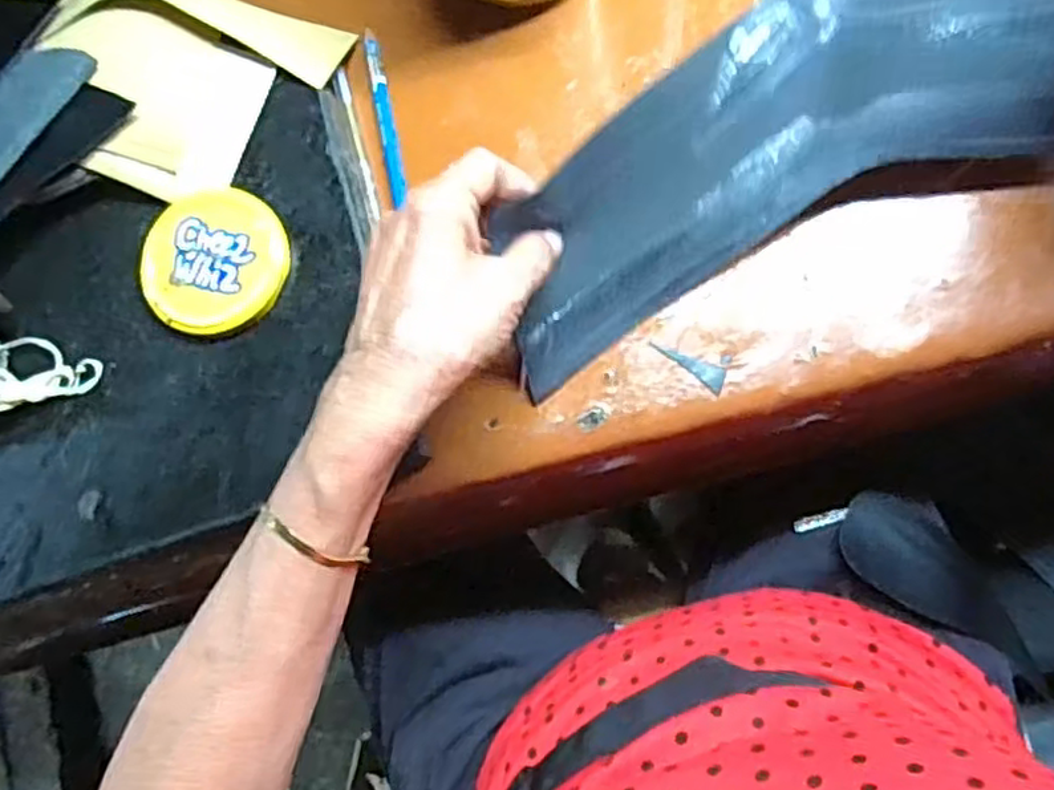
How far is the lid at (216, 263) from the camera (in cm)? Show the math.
Opposite edges: (139, 262), (293, 262)
Actual span ≈ 7.4 cm
Span in the image = 293 - 139 = 154 px
Focal length ≈ 810 px
Distance from the camera = focal length * actual span / span in the image = 810 * 7.4 / 154 = 38.9 cm
